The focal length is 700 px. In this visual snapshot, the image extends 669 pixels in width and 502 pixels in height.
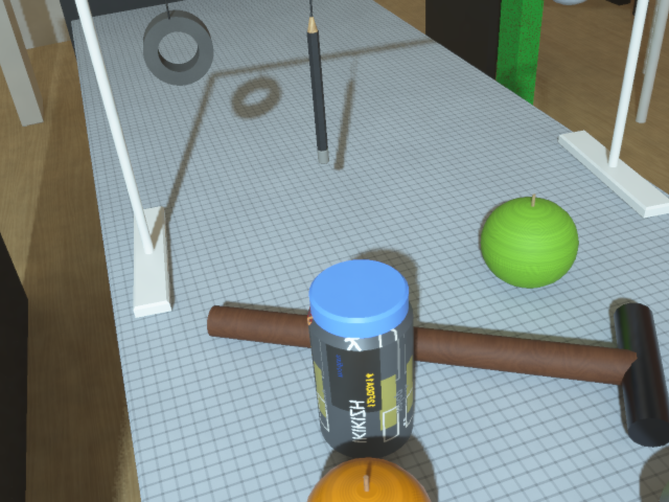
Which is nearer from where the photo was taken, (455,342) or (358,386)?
(358,386)

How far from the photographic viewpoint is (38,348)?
1.466 m

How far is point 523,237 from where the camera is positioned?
53.9cm

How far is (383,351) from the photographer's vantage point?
1.293 feet

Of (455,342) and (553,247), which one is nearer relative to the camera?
(455,342)

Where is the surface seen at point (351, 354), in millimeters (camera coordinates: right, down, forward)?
(10, 58, 392)

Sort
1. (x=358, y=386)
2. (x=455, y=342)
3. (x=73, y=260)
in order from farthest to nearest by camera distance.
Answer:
(x=73, y=260) > (x=455, y=342) > (x=358, y=386)

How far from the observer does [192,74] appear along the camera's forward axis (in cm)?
55.8

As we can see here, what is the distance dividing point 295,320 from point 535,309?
0.627 feet

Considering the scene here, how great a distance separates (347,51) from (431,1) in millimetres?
1723

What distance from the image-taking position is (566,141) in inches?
29.88

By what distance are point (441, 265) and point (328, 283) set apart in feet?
0.746

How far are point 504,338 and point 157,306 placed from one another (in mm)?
279

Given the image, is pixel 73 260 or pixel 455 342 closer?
pixel 455 342

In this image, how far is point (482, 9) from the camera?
2.297 meters

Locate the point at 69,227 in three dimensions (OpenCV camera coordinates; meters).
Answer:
(-0.709, -0.063, 1.851)

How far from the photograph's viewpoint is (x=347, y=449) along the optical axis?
0.444m

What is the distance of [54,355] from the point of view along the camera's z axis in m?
1.447

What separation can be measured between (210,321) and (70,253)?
4.391ft

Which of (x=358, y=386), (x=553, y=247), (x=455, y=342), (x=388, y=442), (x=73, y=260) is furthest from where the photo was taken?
(x=73, y=260)

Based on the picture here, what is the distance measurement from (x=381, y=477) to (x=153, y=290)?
30.2 centimetres

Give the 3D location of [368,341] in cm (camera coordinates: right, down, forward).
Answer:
(1.9, 5.0, 39.1)

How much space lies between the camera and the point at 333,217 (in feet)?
2.258
